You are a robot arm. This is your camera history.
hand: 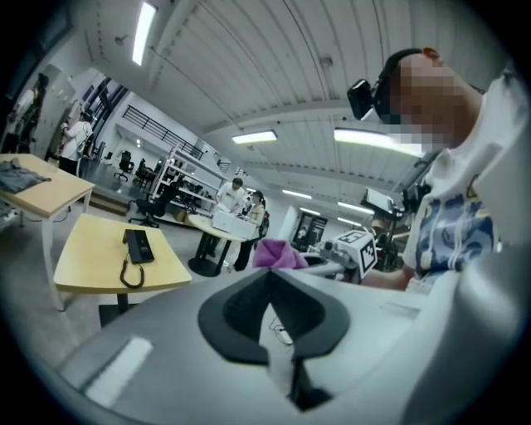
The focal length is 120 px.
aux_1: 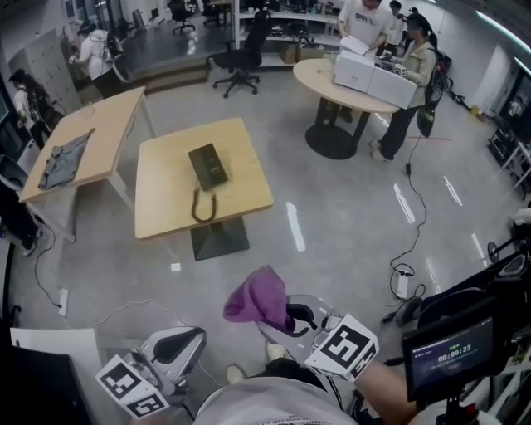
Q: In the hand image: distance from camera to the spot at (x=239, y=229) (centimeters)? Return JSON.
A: {"answer_cm": 182}
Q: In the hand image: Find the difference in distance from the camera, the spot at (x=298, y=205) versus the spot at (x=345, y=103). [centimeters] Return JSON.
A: {"answer_cm": 386}
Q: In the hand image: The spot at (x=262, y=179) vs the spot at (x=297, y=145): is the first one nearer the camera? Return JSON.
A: {"answer": false}
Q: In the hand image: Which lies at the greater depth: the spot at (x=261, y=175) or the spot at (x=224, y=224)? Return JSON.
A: {"answer": "spot at (x=261, y=175)"}
